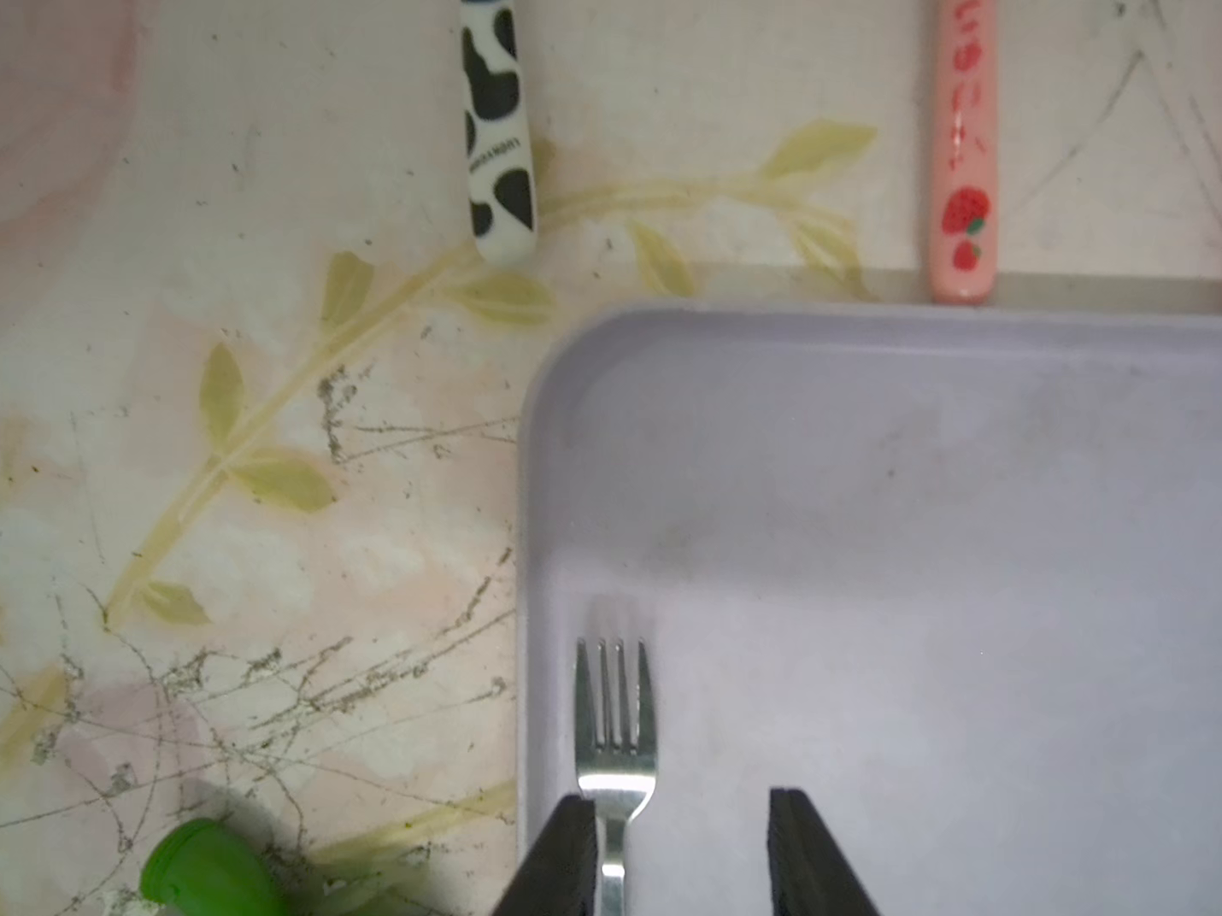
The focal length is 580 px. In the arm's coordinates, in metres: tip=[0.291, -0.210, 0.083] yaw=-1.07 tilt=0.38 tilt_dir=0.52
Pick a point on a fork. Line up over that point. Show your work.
Fork: pixel (616, 742)
Where the gripper would land: (687, 667)
Offset right in the picture ≈ -0.020 m
Offset up in the picture ≈ -0.021 m
Picture right, in the arm's axes = (cos(yaw), sin(yaw)) = (cos(-1.07), sin(-1.07)) = (0.480, -0.877)
Picture up, in the arm's axes = (-sin(yaw), cos(yaw)) = (0.877, 0.480)
Move = offset right * picture right + offset up * picture up = -0.020 * (0.480, -0.877) + (-0.021) * (0.877, 0.480) = (-0.028, 0.007) m
Target = tip + move = (0.291, -0.210) + (-0.028, 0.007) = (0.263, -0.203) m
Length of the move = sqrt((-0.028)^2 + 0.007^2) = 0.029 m
Lined up already (within 0.02 m)? 0.029 >= 0.02, so no
